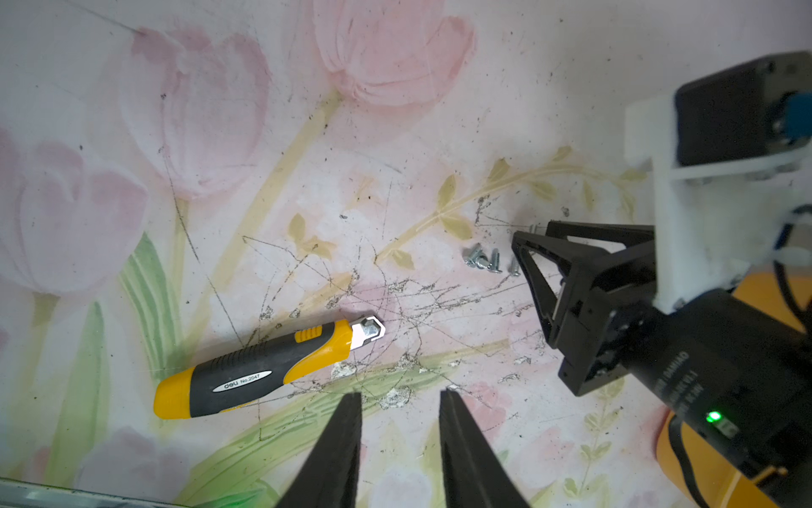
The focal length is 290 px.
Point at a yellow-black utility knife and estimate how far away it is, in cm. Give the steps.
Pixel: (241, 376)
Endpoints: (259, 343), (276, 388)
Size in the image = √((276 − 259)² + (388 − 343)²) = 48 px
Real size ≈ 3.2 cm
Distance = focal length × real size / size in the image = 290 × 3.2 / 48 = 19.3 cm
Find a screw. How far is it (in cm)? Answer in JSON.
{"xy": [495, 256], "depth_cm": 23.6}
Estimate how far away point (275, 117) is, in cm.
19.2
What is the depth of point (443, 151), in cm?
21.6
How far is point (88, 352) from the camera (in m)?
0.19
